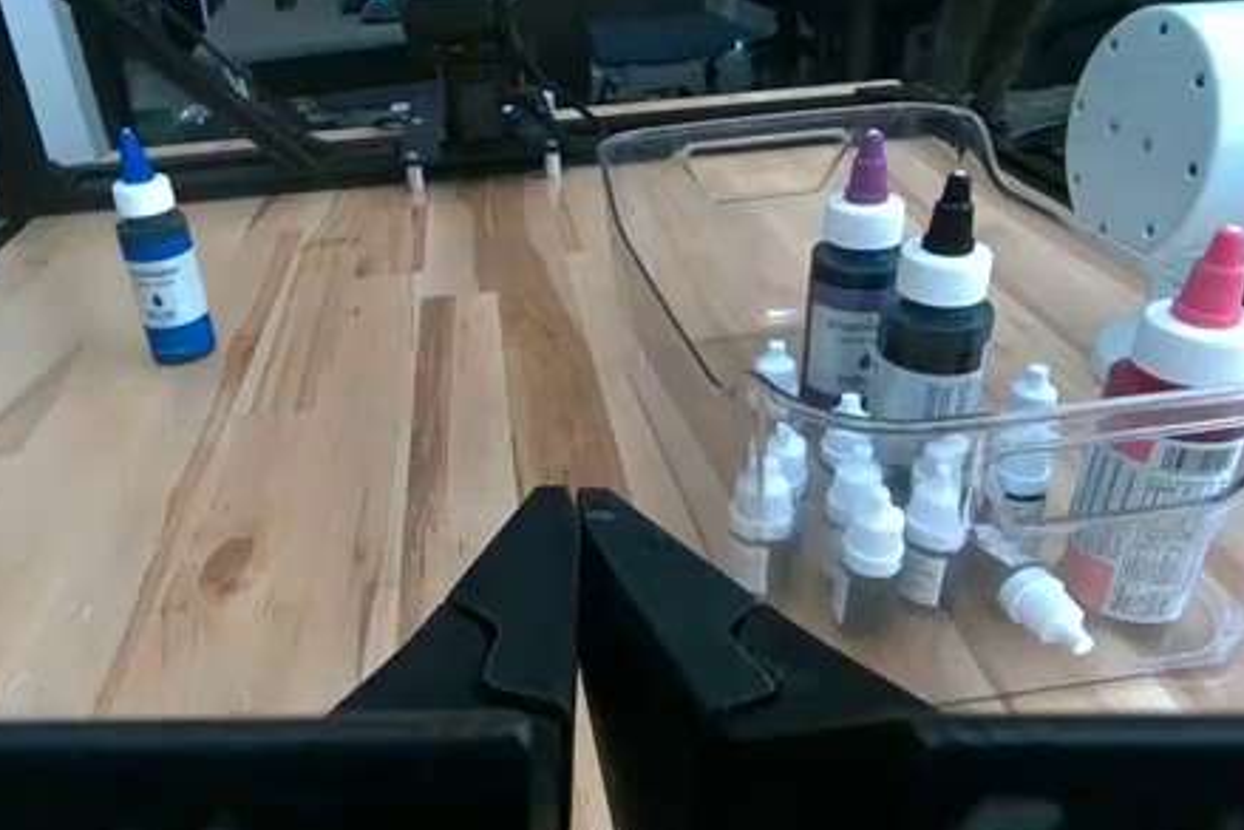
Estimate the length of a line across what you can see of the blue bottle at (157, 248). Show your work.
Actual size ≈ 11.9 cm
Endpoints: (124, 132), (190, 360)
Size in the image = √((190 - 124)² + (360 - 132)²) = 237 px
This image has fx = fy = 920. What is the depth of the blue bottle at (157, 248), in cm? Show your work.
Distance = focal length × actual size / size in the image = 920 × 11.9 / 237 = 46.2 cm
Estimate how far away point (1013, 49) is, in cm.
280.0
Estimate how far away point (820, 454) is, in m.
0.28
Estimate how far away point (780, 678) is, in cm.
6.2
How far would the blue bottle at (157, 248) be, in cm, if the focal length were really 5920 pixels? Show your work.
Distance = focal length × actual size / size in the image = 5920 × 11.9 / 237 = 297.2 cm
